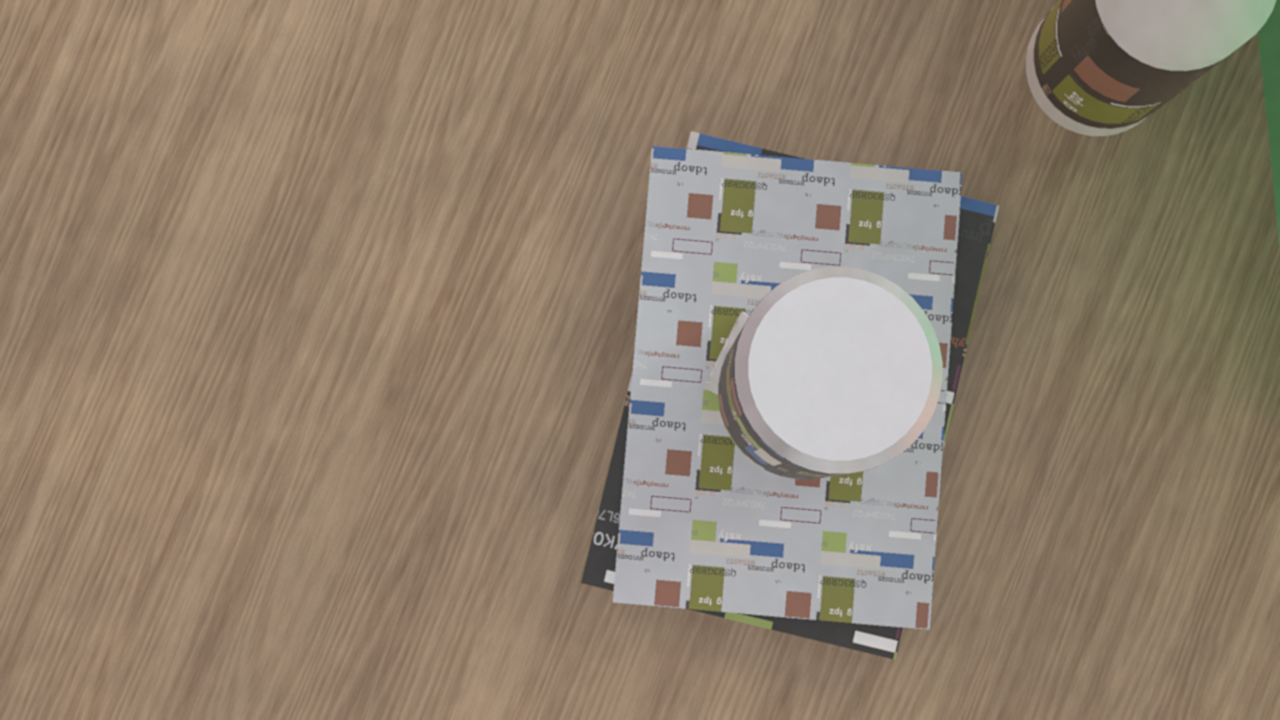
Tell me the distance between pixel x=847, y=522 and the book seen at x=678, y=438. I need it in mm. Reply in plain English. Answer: The segment joining pixel x=847, y=522 and the book seen at x=678, y=438 has a length of 75 mm.
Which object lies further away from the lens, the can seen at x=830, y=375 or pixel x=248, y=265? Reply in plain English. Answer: Of the can seen at x=830, y=375 and pixel x=248, y=265, the camera is farther from pixel x=248, y=265.
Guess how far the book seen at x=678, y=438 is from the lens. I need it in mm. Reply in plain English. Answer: From the lens, the book seen at x=678, y=438 is about 713 mm away.
